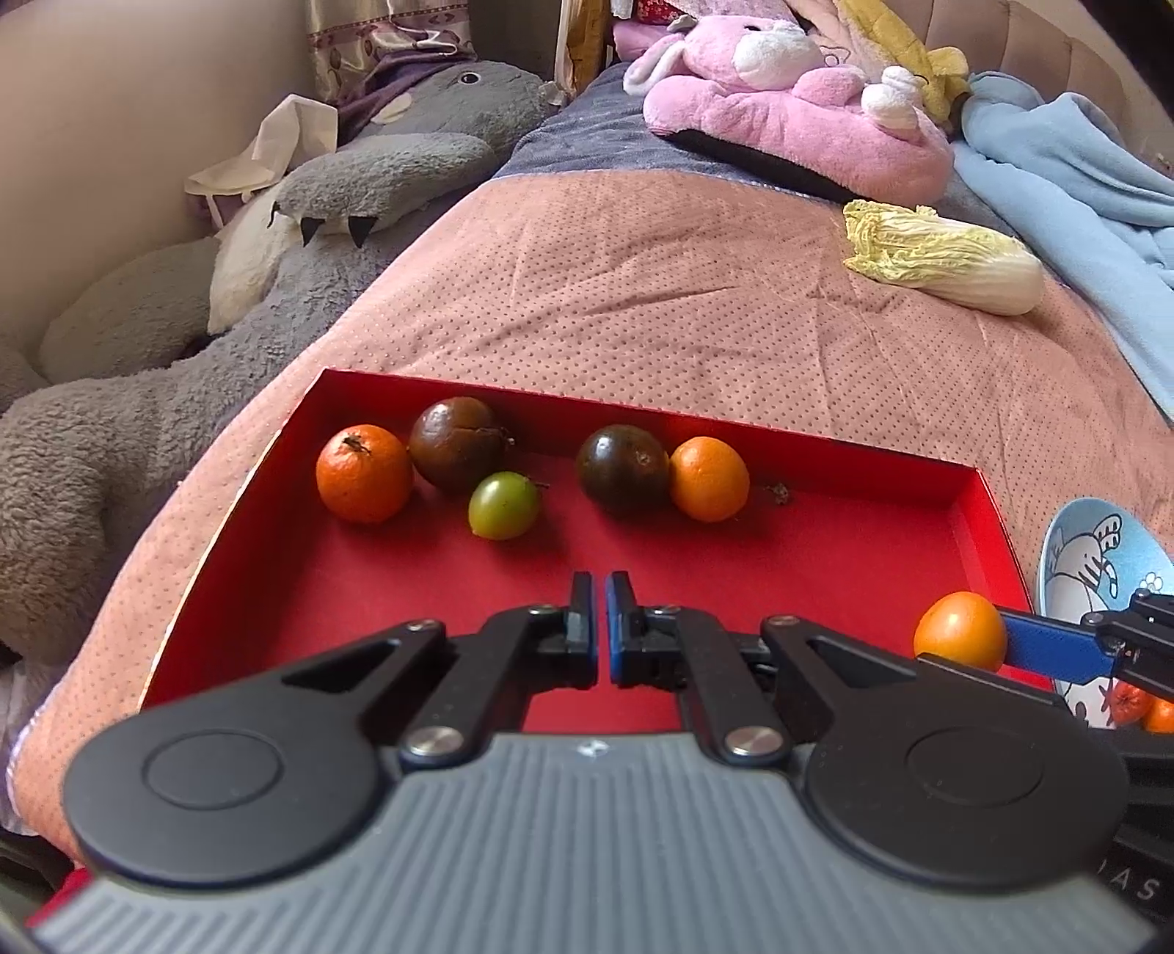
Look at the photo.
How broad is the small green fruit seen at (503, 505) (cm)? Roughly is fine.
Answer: About 3 cm.
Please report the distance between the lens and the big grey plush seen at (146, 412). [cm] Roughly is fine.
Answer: About 49 cm.
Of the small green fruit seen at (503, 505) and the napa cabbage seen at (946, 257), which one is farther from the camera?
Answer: The napa cabbage.
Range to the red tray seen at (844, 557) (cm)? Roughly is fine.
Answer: About 23 cm.
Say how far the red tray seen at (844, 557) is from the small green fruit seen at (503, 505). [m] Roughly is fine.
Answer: About 0.15 m.
